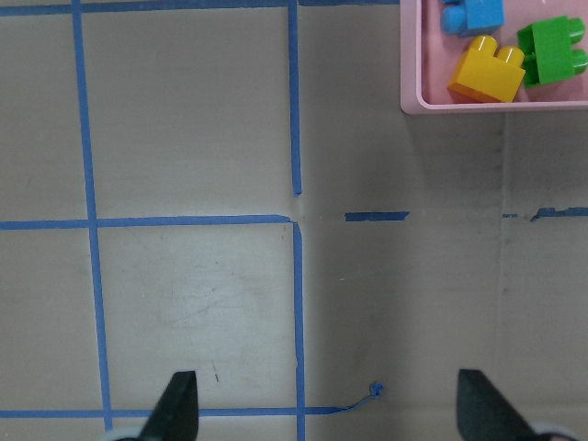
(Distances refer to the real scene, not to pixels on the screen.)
The distance of the point at 4,289 from the point at 62,274 is about 3.0 inches.
The direct distance between the point at 58,46 and the point at 84,186 works out to 6.3 inches.
The point at 525,15 and the point at 82,25 sit about 19.3 inches from each other.
The point at 58,46 has a depth from the camera of 18.7 inches.
Along the camera's viewing axis, the point at 4,289 is 20.1 inches out.
The camera depth at the point at 268,246 is 19.7 inches.
Judging by eye, the point at 62,274 is 20.0 inches from the camera.
